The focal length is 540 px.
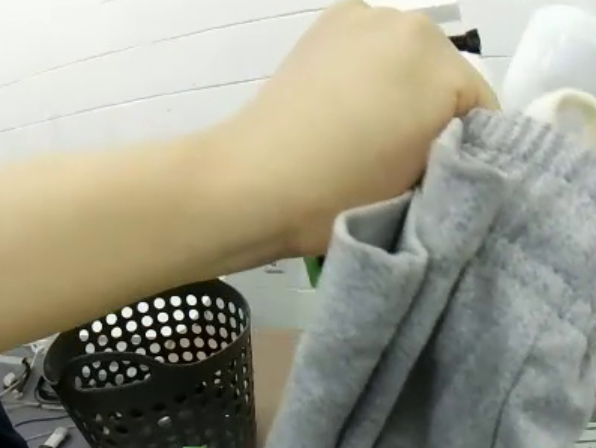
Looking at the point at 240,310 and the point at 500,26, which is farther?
the point at 500,26

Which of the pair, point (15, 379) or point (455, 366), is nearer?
point (455, 366)

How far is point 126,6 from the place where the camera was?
1764mm

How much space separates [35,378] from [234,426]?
205.1 cm

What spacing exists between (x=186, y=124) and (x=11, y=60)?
0.822 m

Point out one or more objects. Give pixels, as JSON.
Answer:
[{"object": "training pants", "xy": [446, 408]}]

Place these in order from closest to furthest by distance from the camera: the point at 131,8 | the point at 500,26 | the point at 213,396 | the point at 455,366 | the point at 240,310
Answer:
the point at 455,366 → the point at 213,396 → the point at 240,310 → the point at 500,26 → the point at 131,8

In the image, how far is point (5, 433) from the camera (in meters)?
0.570

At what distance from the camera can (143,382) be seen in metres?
0.469

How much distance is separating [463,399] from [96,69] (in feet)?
6.585

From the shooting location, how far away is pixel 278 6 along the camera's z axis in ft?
5.495

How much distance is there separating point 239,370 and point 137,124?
5.062ft

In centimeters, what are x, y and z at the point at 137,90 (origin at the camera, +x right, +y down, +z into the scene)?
(-56.9, -48.6, 185.8)

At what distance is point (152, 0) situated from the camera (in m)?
1.739

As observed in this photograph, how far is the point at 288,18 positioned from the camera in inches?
66.31

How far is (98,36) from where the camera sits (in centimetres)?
181.8

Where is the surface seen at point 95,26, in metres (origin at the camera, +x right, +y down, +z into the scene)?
(-0.725, -0.737, 1.807)

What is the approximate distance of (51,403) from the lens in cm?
204.8
